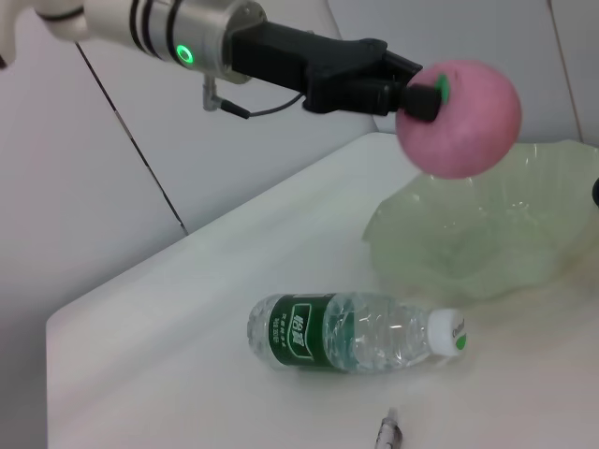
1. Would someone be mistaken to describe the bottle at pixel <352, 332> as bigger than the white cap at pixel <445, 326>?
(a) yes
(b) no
(b)
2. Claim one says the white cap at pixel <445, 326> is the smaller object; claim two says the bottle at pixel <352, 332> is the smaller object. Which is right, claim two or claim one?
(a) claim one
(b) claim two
(a)
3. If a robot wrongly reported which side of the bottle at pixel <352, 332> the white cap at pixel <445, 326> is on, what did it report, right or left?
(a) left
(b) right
(a)
